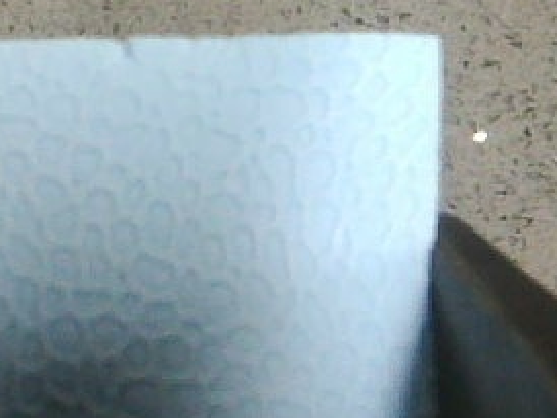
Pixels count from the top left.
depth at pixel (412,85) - 4 in.
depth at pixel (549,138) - 10 in.
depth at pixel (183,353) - 4 in.
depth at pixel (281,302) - 4 in.
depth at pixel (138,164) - 4 in.
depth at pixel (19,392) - 4 in.
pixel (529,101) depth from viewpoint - 10 in.
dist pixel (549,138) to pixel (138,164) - 7 in.
